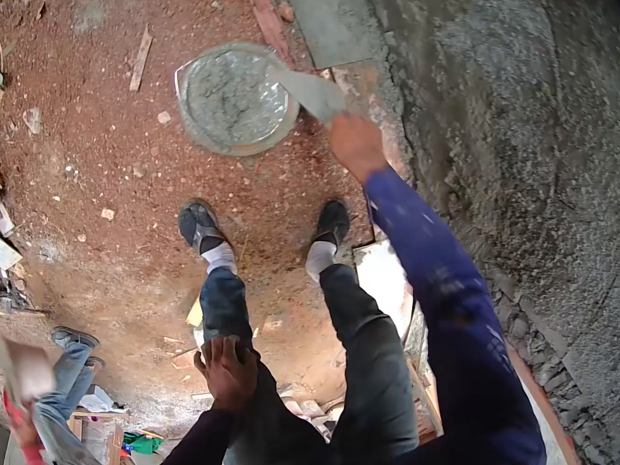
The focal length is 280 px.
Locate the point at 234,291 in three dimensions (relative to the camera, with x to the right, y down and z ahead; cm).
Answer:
(-19.4, 15.3, 70.5)

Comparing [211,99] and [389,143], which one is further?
[389,143]

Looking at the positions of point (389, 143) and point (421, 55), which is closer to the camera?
point (421, 55)

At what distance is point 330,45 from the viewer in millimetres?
669

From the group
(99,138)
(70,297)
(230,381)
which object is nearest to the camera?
(230,381)

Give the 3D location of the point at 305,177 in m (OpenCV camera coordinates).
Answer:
(-0.012, -0.167, 0.857)

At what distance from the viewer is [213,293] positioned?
0.690 metres

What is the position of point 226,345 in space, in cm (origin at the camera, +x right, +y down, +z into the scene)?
(-15.4, 21.9, 49.6)

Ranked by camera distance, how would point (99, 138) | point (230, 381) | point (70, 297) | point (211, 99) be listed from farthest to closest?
point (70, 297), point (99, 138), point (211, 99), point (230, 381)

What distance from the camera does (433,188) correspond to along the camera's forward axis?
801 millimetres

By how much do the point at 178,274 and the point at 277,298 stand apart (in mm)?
396

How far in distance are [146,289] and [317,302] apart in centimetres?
68.1

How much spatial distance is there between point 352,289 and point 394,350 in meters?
0.215

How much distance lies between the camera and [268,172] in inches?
31.96

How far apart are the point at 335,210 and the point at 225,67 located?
21.35 inches

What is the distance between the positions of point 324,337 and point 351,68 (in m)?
1.110

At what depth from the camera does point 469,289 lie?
29.4 centimetres

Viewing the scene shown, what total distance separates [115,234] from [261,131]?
1.928ft

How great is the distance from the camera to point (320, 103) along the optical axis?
55.0 centimetres

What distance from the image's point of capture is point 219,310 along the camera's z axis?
63.1cm

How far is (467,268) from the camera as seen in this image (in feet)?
1.014

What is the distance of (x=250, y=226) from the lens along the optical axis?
89.7cm

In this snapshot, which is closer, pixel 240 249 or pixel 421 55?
pixel 421 55
